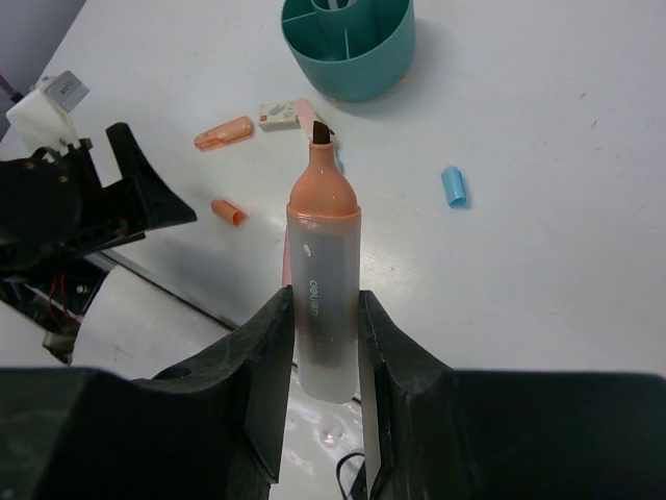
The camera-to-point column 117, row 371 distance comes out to 0.512 m.
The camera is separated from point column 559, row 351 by 0.394 m.
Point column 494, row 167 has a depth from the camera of 0.452 m.
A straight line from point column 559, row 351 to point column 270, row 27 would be 0.555 m long.
